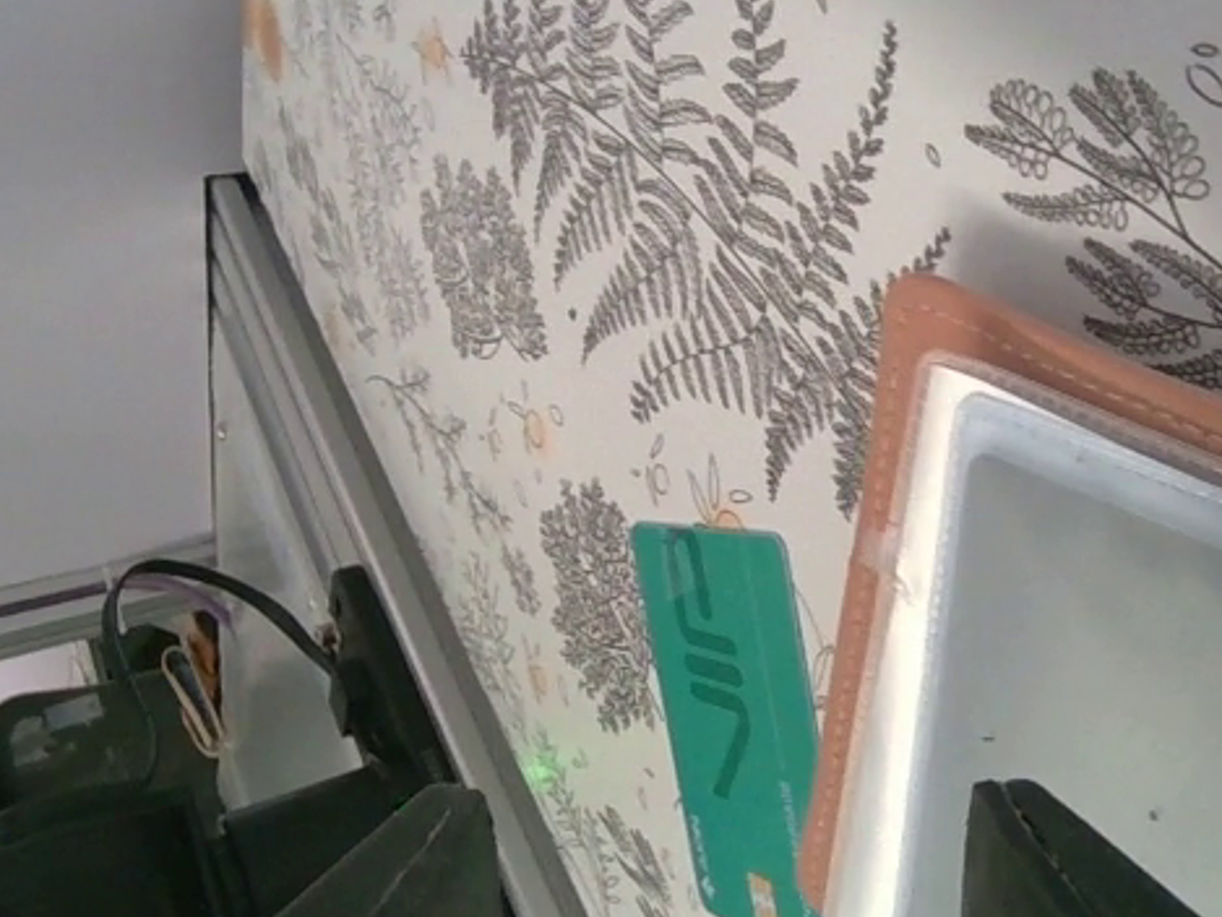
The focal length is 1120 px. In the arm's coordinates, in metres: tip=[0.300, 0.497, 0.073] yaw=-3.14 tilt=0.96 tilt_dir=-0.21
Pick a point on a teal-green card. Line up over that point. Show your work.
Teal-green card: pixel (715, 571)
Where the gripper would land: (1103, 683)
Offset right in the picture ≈ -0.097 m
Offset up in the picture ≈ -0.022 m (measured in the arm's xy plane; from this camera angle, the point appears above the landing spot)
Picture right, in the arm's axes = (cos(yaw), sin(yaw)) = (cos(-3.14), sin(-3.14)) = (-1.000, -0.002)
Picture up, in the arm's axes = (-sin(yaw), cos(yaw)) = (0.002, -1.000)
Move = offset right × picture right + offset up × picture up = -0.097 × (-1.000, -0.002) + (-0.022) × (0.002, -1.000) = (0.097, 0.022) m
Goal = tip + move = (0.300, 0.497) + (0.097, 0.022) = (0.397, 0.519) m
Length of the move = √(0.097² + 0.022²) = 0.099 m
Lined up to begin with (within 0.02 m)? 0.099 ≥ 0.02, so no
